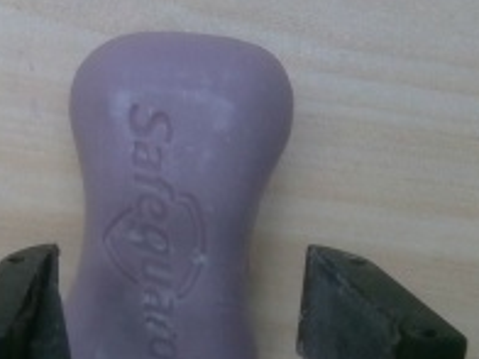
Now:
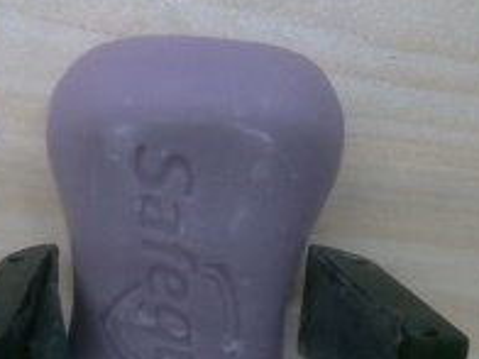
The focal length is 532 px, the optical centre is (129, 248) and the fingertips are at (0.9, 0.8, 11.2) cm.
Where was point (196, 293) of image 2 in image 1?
[172, 216]
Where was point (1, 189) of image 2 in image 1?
[35, 154]
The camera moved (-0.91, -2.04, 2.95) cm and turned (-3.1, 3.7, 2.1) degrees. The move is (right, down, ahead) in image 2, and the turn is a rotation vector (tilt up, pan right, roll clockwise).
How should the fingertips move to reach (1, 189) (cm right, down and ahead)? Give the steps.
In image 1: (35, 154)
Lens distortion: small
Without the rotation = (35, 154) rotated by (3.1, -3.7, -2.1) degrees = (-6, 127)
Disparity in y = 127 - 189 = -62 px
Pixels from centre = 127 - 248 = -121 px
Depth = (focal length · move down - pixels from centre · move ahead) / disparity = (532 · (-2.04) - (-121) · 2.95) / (-62) = (-1085.28 - (-356.95)) / (-62) = -728.33 / (-62) = 11.7 cm
Right of the camera = (x - centre x) · depth / focal length = (1 - 129) · 11.7 / 532 = -2.8 cm
Down from the camera = (y - centre y) · depth / focal length = (189 - 248) · 11.7 / 532 = -1.3 cm
From the fingertips = (right, down, depth) - fingertips = (-2.8, -1.3, 11.7) - (0.9, 0.8, 11.2) = (-3.7, -2.1, 0.5) cm
Is that point where the fingertips would close? no
